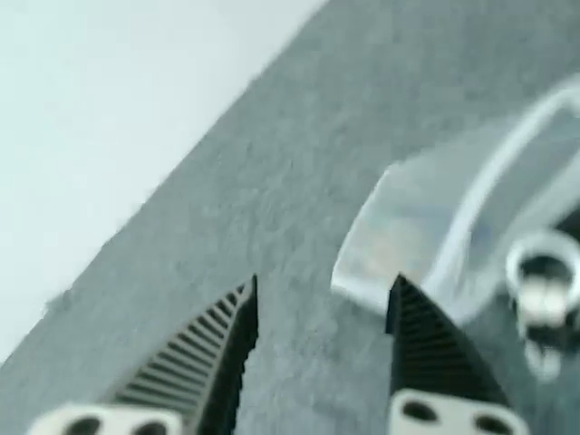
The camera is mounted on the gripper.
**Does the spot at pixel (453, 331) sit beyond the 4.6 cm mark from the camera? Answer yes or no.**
Yes

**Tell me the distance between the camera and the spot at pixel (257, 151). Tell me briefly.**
Depth: 43.0 cm.

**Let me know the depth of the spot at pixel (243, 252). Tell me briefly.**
Around 39.2 cm.

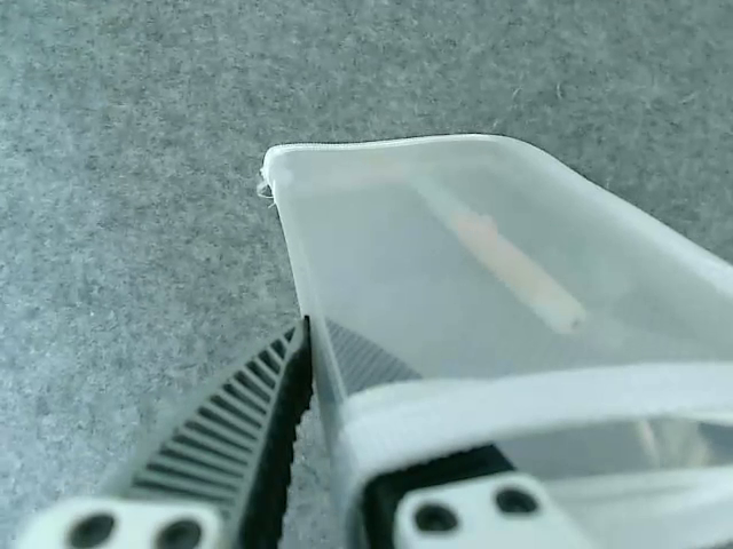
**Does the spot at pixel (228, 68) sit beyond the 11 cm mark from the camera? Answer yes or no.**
Yes

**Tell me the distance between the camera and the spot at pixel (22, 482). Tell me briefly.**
Depth: 23.4 cm.

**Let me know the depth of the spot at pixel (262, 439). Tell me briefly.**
Around 7.1 cm.

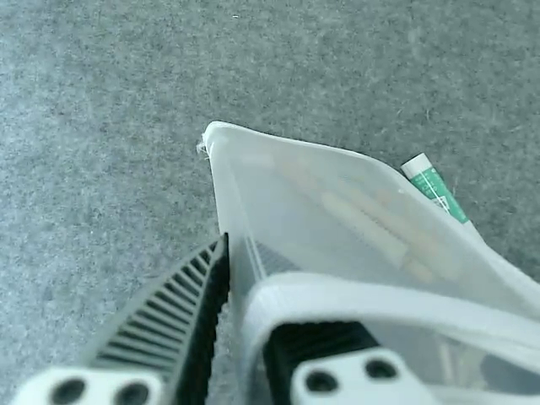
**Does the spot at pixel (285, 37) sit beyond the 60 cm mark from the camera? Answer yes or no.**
No

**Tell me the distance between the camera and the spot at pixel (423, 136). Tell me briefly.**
Depth: 28.5 cm.

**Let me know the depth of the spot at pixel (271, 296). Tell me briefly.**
Around 9.7 cm.

